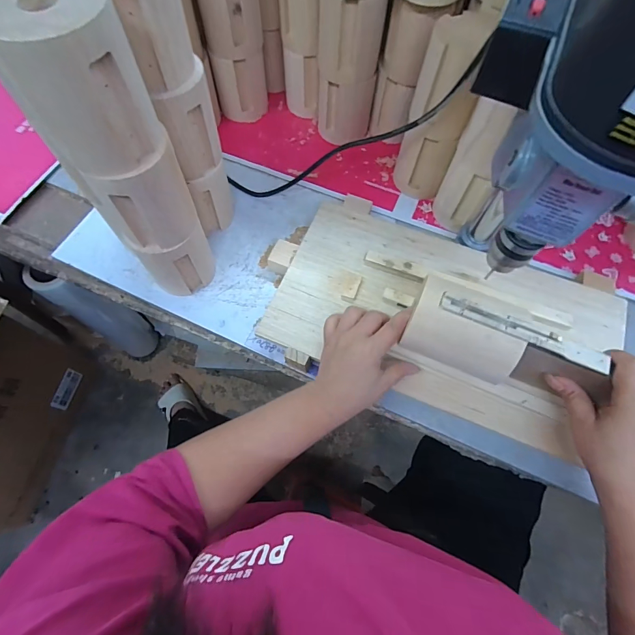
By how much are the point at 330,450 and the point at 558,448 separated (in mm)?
749

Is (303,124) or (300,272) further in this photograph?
(303,124)

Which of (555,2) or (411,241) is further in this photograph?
(411,241)

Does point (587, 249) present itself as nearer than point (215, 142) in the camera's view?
No

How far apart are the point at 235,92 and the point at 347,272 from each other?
34.9 centimetres

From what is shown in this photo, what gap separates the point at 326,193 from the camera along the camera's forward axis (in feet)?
1.743

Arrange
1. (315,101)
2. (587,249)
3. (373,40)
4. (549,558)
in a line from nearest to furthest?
1. (373,40)
2. (587,249)
3. (315,101)
4. (549,558)

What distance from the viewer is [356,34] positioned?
44.0cm

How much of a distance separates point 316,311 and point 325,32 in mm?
353

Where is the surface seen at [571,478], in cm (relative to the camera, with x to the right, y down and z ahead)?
(26.0, 16.6, 38.8)

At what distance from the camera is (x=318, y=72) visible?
52.9cm

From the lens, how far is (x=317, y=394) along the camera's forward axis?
13.98 inches

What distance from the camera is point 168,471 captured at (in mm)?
274

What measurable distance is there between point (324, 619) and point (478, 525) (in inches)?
15.82

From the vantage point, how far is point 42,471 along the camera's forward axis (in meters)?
0.963

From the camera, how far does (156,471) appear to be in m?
0.270

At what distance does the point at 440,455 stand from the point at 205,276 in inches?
16.38

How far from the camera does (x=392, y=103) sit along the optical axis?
21.07 inches

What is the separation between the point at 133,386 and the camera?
111.7 cm

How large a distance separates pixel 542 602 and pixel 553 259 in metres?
0.911

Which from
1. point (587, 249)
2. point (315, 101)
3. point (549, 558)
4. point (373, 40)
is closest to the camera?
point (373, 40)

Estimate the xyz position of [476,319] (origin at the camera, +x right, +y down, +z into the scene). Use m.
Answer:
(0.143, 0.002, 0.337)

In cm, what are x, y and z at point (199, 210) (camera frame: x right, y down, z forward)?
(-15.4, -13.8, 46.9)
